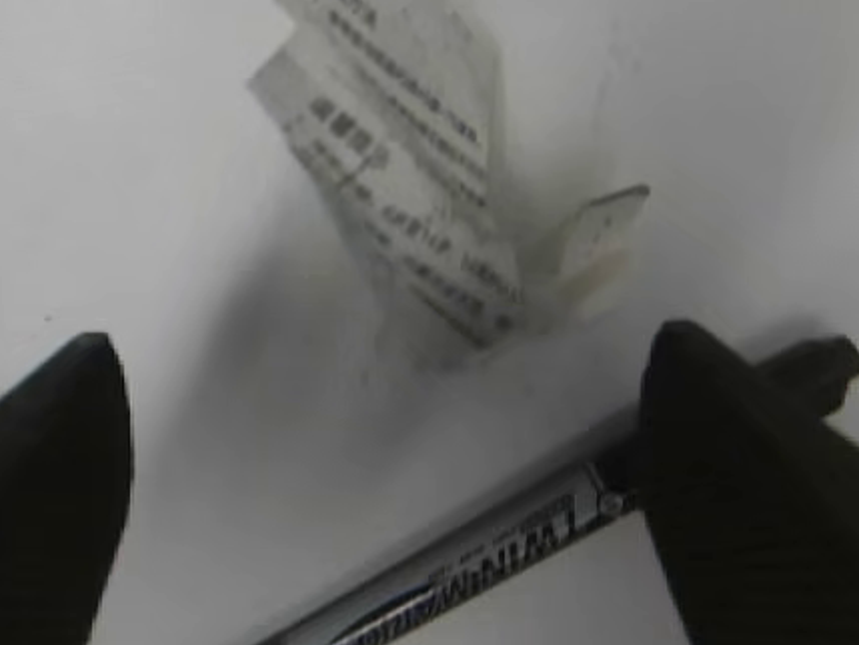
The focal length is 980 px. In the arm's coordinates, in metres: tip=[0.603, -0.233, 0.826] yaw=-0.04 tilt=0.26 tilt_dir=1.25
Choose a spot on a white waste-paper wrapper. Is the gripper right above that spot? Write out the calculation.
White waste-paper wrapper: at (389, 159)
Spot straight below the gripper: (366, 301)
Offset right in the picture ≈ 0.001 m
Offset up in the picture ≈ 0.030 m
Picture right, in the arm's axes = (cos(yaw), sin(yaw)) = (cos(-0.04), sin(-0.04)) = (0.999, -0.040)
Picture up, in the arm's axes = (-sin(yaw), cos(yaw)) = (0.040, 0.999)
Move = offset right × picture right + offset up × picture up = 0.001 × (0.999, -0.040) + 0.030 × (0.040, 0.999) = (0.002, 0.030) m
Target = tip + move = (0.603, -0.233) + (0.002, 0.030) = (0.605, -0.203) m
Distance to move = √(0.002² + 0.030²) = 0.030 m
Lined up (within 0.02 m)? 0.030 ≥ 0.02, so no
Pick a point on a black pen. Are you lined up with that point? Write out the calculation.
Black pen: at (581, 497)
Spot straight below the gripper: (366, 301)
Offset right in the picture ≈ 0.036 m
Offset up in the picture ≈ -0.034 m
Picture right, in the arm's axes = (cos(yaw), sin(yaw)) = (cos(-0.04), sin(-0.04)) = (0.999, -0.040)
Picture up, in the arm's axes = (-sin(yaw), cos(yaw)) = (0.040, 0.999)
Move = offset right × picture right + offset up × picture up = 0.036 × (0.999, -0.040) + (-0.034) × (0.040, 0.999) = (0.035, -0.035) m
Target = tip + move = (0.603, -0.233) + (0.035, -0.035) = (0.638, -0.268) m
Distance to move = √(0.035² + (-0.035)²) = 0.049 m
Lined up (within 0.02 m)? 0.049 ≥ 0.02, so no
